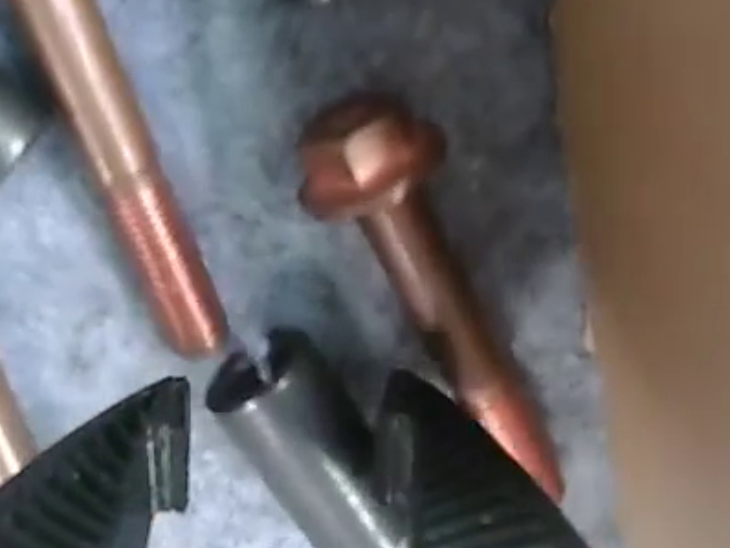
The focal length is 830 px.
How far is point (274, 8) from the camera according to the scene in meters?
0.108

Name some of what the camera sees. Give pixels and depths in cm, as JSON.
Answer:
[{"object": "dark sleeve", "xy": [314, 473], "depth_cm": 12.3}]

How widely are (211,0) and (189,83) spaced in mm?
11

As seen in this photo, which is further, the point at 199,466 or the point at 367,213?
the point at 199,466

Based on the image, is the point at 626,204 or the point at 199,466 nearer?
the point at 626,204

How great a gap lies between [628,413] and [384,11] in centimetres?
6.7

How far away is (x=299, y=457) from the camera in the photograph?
0.121 meters

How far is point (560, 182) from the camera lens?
0.125 meters

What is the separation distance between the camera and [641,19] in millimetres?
89

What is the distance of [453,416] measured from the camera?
11.4 cm

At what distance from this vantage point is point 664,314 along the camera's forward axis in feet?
0.339

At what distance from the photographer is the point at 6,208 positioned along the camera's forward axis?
11.1 cm

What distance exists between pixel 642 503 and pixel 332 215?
0.065 m

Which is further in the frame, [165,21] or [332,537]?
[332,537]

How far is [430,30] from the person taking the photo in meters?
0.112

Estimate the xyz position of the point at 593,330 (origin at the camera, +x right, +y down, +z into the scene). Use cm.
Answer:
(3.5, 0.9, 13.3)

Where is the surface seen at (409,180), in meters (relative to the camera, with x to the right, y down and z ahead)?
(0.006, -0.012, 0.107)

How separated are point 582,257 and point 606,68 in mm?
36
